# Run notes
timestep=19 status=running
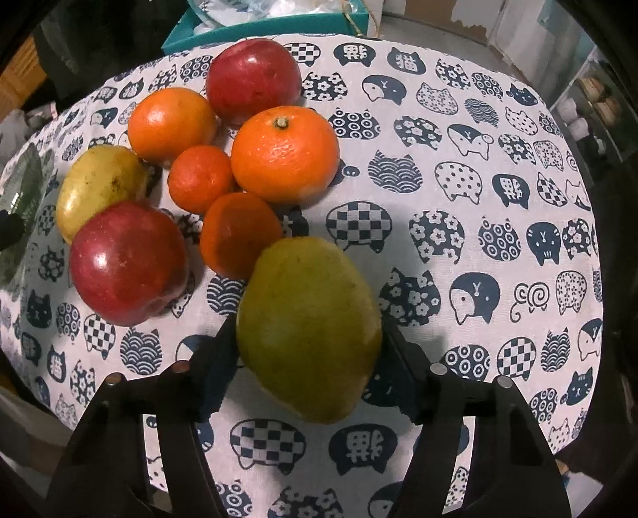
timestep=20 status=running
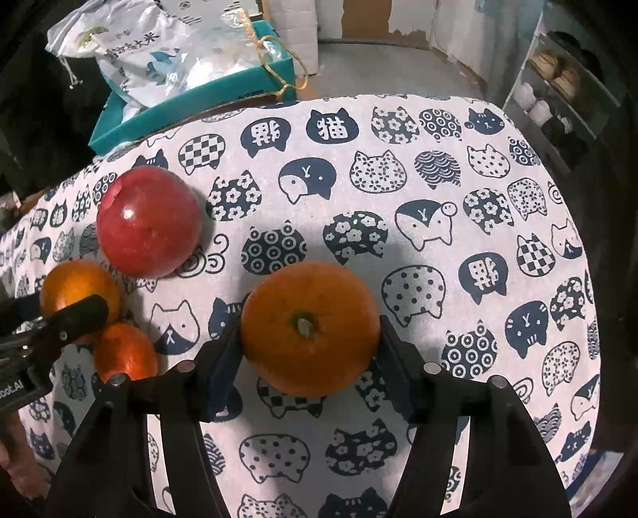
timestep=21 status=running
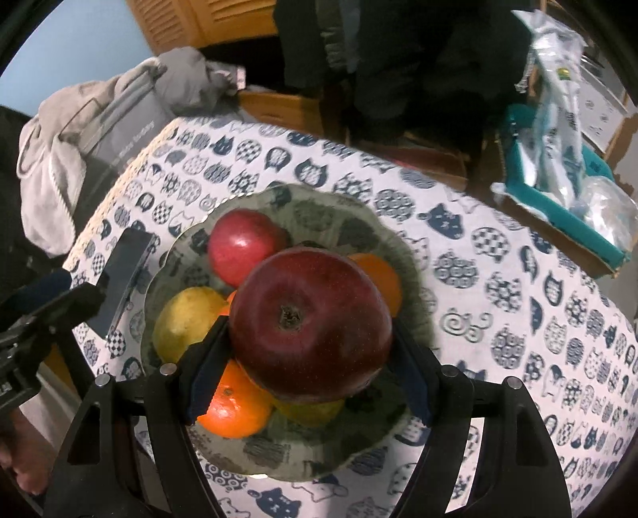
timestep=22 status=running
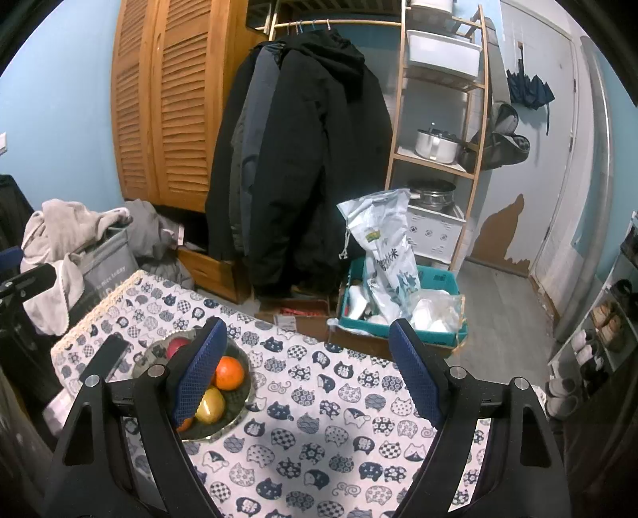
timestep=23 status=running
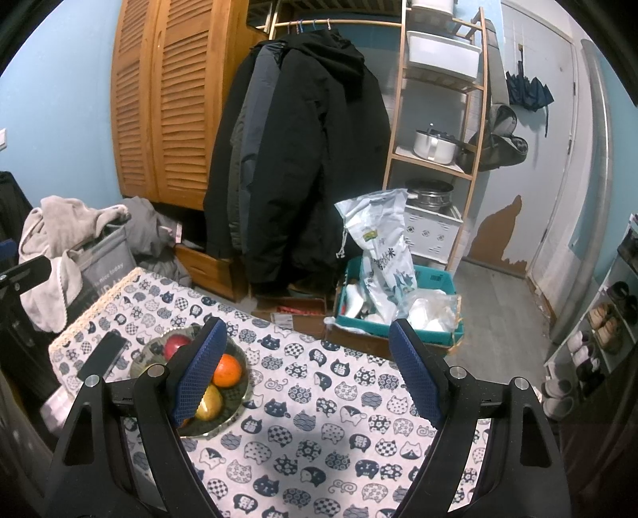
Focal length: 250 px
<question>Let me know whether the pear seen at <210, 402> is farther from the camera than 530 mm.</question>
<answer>No</answer>
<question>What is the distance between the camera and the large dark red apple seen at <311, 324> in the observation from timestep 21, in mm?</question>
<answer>83</answer>
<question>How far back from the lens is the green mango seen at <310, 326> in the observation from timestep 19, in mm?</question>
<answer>82</answer>
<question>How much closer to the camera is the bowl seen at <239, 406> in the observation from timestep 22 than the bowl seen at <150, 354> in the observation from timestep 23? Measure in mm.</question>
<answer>68</answer>
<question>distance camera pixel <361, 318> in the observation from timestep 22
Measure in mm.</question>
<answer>649</answer>
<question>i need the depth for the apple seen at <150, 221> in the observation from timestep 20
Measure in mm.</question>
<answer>105</answer>
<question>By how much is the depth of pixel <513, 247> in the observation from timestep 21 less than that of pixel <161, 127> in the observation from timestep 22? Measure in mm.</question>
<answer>544</answer>
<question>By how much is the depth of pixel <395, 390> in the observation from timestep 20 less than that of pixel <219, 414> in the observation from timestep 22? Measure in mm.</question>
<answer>243</answer>
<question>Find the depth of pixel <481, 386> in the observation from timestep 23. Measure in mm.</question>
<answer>60</answer>
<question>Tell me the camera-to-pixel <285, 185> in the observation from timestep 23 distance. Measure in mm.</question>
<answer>585</answer>
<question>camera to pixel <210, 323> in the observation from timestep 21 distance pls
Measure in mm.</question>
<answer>174</answer>
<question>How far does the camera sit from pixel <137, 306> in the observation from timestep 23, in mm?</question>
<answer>518</answer>
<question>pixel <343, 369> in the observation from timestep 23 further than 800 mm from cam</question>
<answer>No</answer>
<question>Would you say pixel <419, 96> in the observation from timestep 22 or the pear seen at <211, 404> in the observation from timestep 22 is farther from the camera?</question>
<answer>pixel <419, 96> in the observation from timestep 22</answer>
